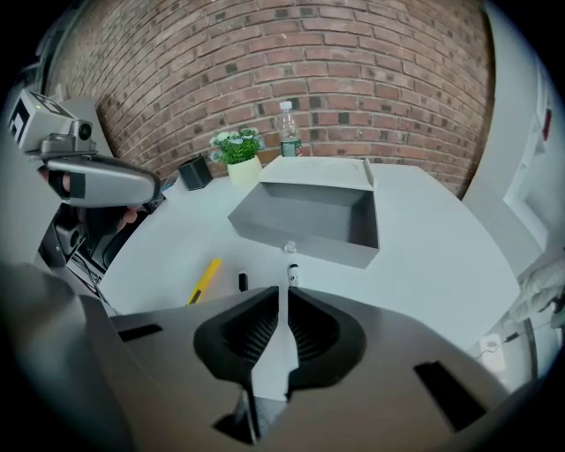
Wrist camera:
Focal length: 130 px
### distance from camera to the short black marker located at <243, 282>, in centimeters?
18.2 cm

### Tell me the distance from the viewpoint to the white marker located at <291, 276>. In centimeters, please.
18.6 cm

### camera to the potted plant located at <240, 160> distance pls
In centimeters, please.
40.5 cm

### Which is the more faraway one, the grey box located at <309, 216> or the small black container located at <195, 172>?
The small black container

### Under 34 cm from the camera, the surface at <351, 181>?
Yes

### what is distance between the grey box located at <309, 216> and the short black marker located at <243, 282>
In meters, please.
0.171 m

